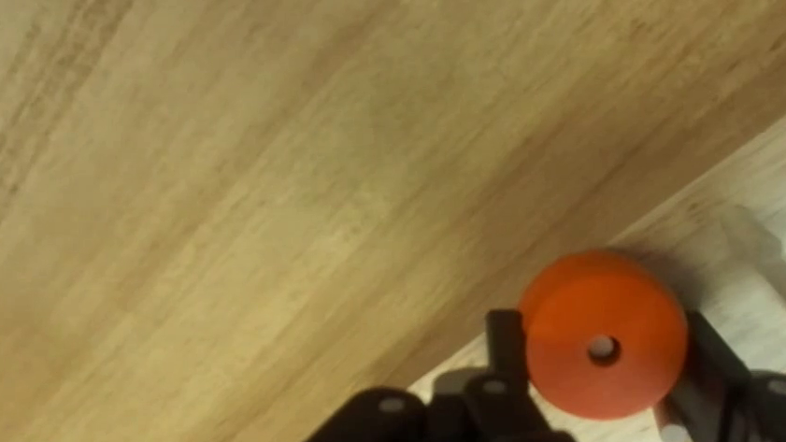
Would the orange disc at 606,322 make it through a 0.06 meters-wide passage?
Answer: Yes
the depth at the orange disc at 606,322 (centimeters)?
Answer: 14.9 centimeters
